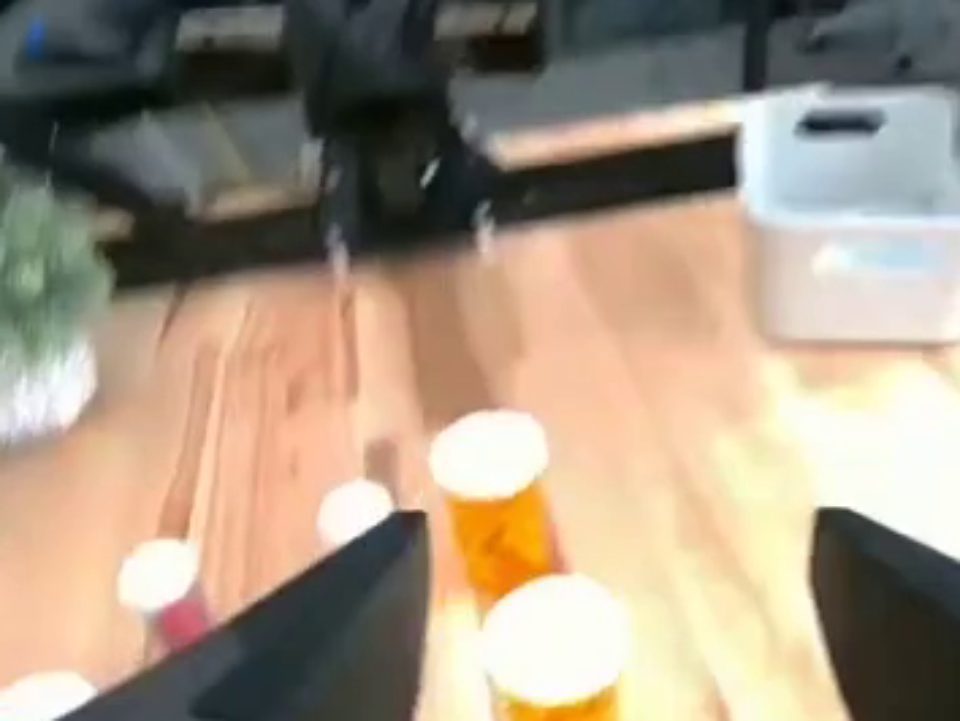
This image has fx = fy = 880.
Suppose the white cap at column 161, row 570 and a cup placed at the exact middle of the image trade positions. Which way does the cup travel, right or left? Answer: Left
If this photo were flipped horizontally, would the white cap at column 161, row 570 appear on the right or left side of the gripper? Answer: Right
